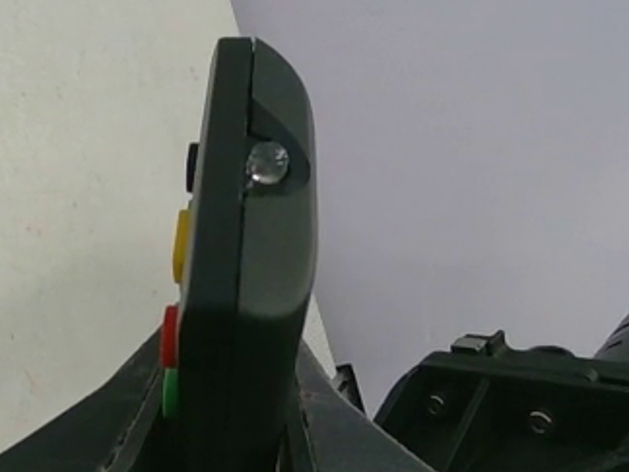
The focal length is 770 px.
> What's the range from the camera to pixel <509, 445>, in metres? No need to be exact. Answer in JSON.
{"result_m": 0.20}
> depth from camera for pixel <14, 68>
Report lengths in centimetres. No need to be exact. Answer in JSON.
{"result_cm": 39}
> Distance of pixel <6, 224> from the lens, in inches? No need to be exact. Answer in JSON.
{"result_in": 14}
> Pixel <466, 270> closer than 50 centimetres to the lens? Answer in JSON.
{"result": false}
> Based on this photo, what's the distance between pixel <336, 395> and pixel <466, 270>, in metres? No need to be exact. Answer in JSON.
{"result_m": 0.74}
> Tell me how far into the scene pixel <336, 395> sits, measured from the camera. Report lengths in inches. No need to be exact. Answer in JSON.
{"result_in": 4}
